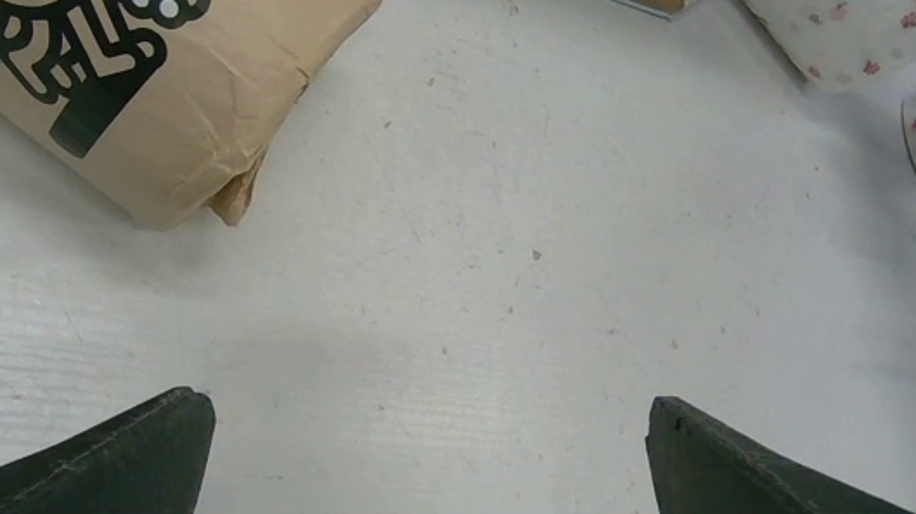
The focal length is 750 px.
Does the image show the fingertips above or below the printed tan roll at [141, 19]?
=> below
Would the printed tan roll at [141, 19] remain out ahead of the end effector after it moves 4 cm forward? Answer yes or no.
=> yes
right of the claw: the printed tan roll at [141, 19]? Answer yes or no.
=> no
